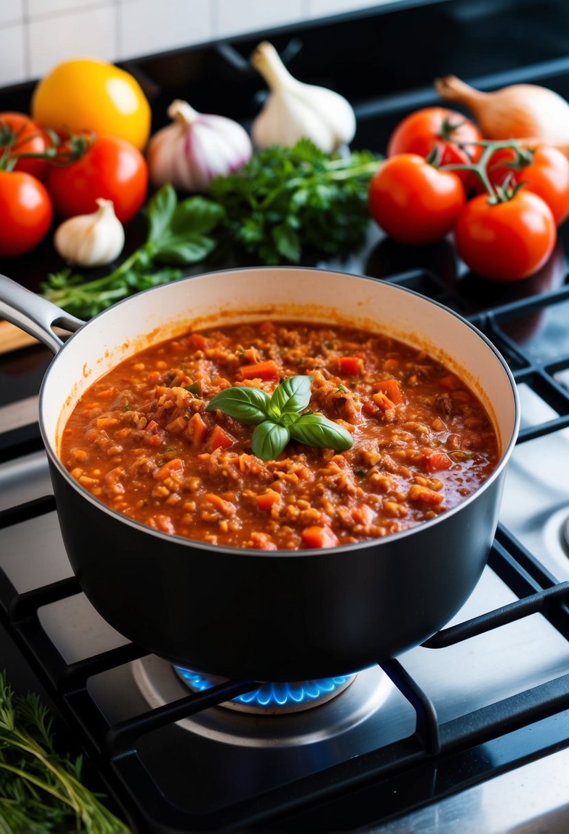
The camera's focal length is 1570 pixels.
what depth is the fresh basil sprig at column 281, row 418 at approximately 744 millimeters
distance from camera to the red tomato at column 506, row 236? approximately 950 millimeters
Can you tell me whether the parsley bunch at column 296, row 203 or pixel column 347, row 561 is closer to the camera? pixel column 347, row 561
what depth is pixel column 28, row 249 at approximately 985 millimeters
Depth to pixel column 272, row 29, please. approximately 1120 millimeters
